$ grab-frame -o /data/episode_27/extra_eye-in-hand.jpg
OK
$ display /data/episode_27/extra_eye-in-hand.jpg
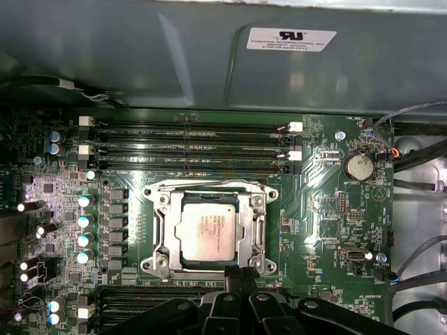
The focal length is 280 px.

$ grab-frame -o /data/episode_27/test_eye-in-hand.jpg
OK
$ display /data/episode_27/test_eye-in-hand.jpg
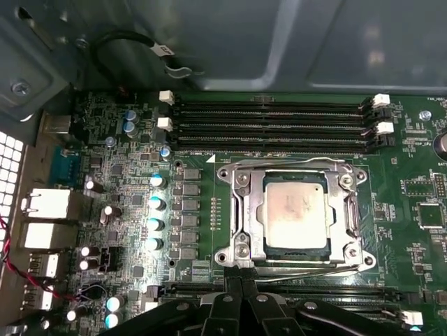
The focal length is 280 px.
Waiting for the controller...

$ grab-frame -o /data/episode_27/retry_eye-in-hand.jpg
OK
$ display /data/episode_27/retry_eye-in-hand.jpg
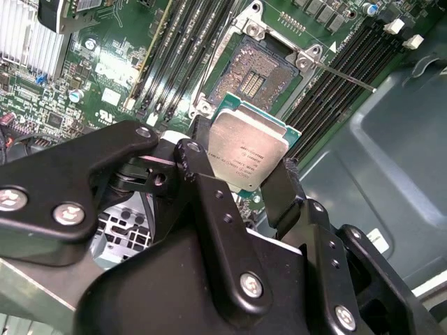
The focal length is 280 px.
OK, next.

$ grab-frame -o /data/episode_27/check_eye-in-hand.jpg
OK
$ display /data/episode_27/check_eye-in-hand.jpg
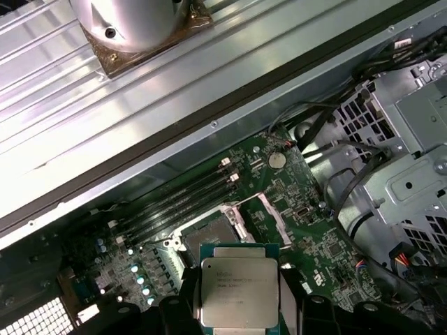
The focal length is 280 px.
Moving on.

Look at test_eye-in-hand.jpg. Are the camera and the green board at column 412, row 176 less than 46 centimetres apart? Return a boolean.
true
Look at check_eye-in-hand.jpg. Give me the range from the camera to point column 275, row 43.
approx. 37.0 centimetres
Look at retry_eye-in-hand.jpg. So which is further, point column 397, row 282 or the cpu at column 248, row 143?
the cpu at column 248, row 143
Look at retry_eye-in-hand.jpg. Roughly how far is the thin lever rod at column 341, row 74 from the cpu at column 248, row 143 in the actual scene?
approx. 12.0 centimetres
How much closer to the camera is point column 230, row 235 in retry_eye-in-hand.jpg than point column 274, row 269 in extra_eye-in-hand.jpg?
13.7 centimetres
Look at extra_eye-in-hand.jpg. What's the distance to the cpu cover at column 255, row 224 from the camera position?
approx. 20.5 centimetres
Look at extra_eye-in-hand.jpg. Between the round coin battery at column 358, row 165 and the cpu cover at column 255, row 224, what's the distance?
approx. 9.0 centimetres
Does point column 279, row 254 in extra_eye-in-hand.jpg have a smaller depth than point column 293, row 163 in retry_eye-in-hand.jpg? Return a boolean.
false
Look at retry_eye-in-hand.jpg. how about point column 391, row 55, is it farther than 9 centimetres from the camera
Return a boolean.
true
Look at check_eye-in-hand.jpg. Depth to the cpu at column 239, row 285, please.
approx. 14.8 centimetres
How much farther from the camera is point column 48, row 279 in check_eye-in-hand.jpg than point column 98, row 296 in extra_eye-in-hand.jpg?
6.9 centimetres
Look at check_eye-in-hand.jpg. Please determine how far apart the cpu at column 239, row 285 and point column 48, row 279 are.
approx. 21.6 centimetres
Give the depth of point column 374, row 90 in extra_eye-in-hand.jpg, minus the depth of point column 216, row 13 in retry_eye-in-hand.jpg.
-3.5 centimetres
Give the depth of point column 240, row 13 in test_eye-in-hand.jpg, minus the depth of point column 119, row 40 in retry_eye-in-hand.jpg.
-6.1 centimetres
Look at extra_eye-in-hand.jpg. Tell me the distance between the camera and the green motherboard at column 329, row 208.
approx. 21.4 centimetres
